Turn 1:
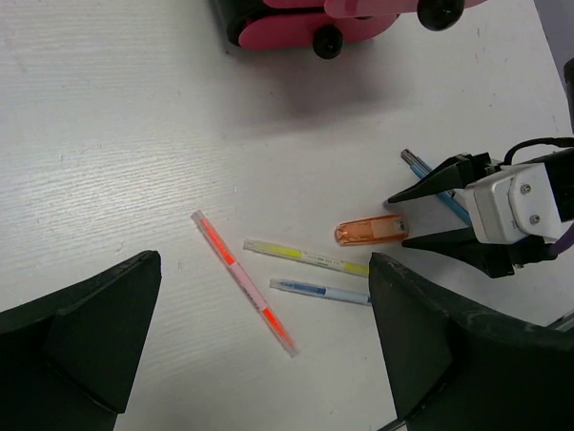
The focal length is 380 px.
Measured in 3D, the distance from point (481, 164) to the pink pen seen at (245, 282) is 233 mm.
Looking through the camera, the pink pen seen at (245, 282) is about 316 mm away.
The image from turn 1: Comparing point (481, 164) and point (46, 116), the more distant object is point (481, 164).
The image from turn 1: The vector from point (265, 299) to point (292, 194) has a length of 102 mm.
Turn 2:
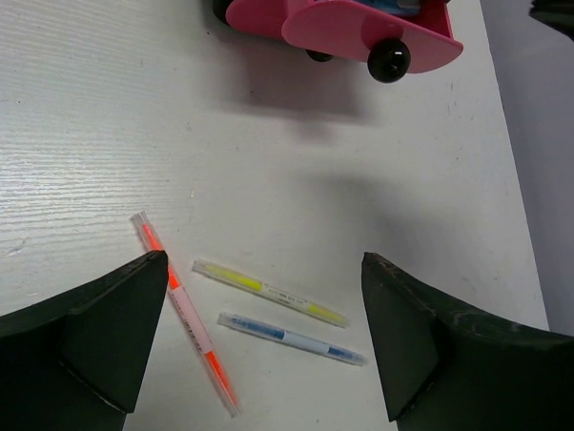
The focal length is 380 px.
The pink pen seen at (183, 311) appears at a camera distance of 243 mm.
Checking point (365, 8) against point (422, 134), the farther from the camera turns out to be point (422, 134).
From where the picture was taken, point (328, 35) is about 248 mm away.
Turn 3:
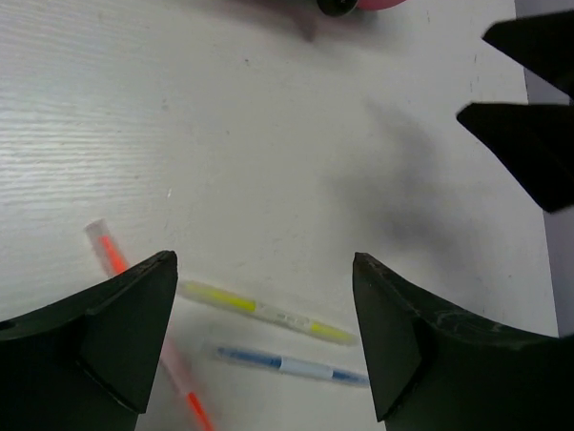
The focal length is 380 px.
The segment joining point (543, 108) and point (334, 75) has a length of 153 mm.
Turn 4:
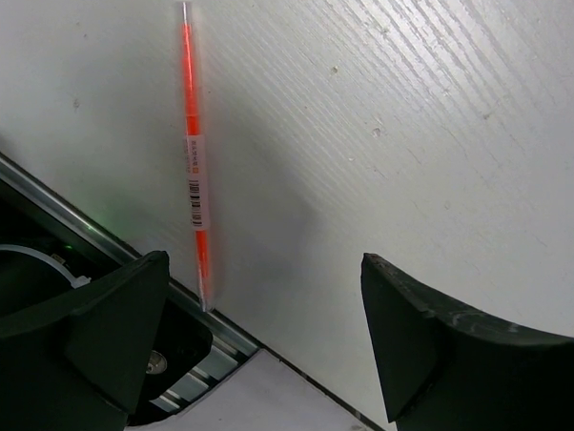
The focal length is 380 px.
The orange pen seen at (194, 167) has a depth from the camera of 182 mm.
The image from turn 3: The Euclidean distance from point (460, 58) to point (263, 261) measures 368 mm.
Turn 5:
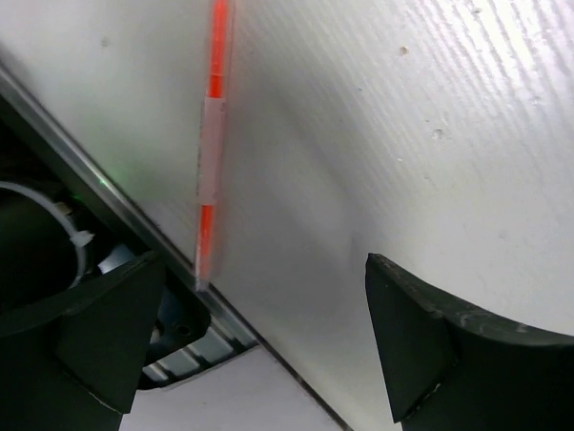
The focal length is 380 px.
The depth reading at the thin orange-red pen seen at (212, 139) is 163 mm.
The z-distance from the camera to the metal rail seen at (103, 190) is 184 mm.
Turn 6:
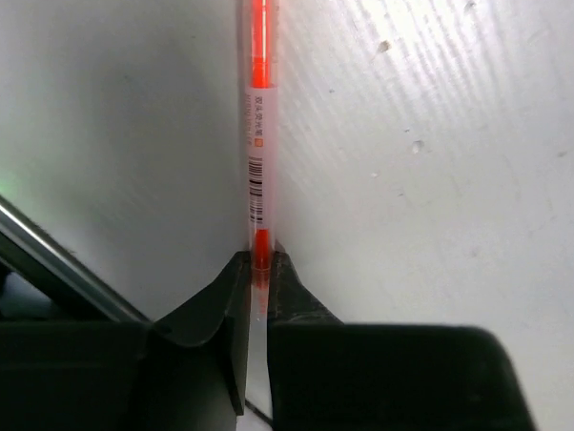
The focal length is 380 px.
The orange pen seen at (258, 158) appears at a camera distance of 124 mm.
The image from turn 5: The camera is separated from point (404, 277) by 113 mm.
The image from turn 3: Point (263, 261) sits 243 mm from the camera.
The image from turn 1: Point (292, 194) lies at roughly 359 mm from the camera.
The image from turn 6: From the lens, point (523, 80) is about 116 mm away.
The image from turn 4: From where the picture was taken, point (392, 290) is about 108 mm away.
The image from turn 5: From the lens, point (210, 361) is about 230 mm away.
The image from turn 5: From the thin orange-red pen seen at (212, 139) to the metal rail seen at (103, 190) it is 66 mm.
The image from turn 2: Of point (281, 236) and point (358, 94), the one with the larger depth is point (358, 94).
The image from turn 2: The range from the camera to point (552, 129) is 621 mm.
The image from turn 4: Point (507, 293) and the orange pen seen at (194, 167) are 186 mm apart.
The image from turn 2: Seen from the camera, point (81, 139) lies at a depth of 226 mm.
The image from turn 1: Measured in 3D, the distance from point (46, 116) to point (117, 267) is 225 mm.
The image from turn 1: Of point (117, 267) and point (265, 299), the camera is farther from point (265, 299).
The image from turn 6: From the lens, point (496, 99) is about 119 mm away.
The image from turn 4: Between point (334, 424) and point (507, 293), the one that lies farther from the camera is point (334, 424).
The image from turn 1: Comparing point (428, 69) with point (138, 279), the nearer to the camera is point (138, 279).
